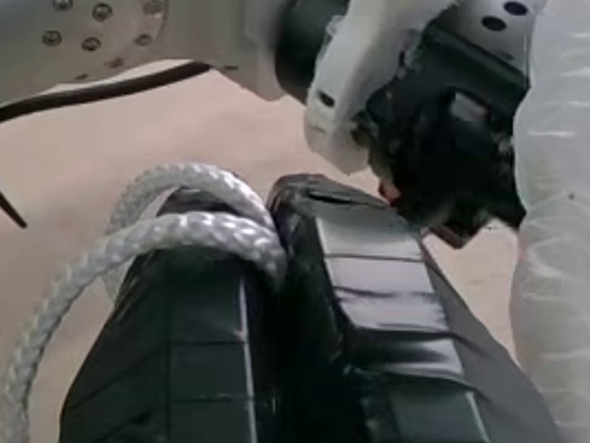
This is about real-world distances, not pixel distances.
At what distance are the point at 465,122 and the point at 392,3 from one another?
0.105 feet

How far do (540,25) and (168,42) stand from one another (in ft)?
0.394

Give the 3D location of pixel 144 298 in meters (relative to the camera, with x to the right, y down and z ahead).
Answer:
(-0.013, 0.006, 0.072)

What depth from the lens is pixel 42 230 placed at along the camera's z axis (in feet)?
1.059

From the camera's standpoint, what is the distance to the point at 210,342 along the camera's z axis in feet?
0.219

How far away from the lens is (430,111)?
0.675 feet

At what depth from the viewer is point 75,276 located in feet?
0.278

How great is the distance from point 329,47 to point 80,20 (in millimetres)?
68

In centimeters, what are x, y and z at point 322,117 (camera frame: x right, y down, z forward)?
(0.6, -2.6, 21.8)

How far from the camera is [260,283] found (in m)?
0.078

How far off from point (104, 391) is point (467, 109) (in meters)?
0.151

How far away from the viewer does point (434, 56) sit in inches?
7.99

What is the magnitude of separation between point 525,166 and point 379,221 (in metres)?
0.070

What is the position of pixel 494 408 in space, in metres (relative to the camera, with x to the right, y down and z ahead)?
(0.013, 0.013, 0.065)

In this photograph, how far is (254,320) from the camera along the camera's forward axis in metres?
0.071

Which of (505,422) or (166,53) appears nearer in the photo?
(505,422)

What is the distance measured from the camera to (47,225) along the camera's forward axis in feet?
1.065

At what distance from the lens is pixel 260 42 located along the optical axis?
9.31 inches
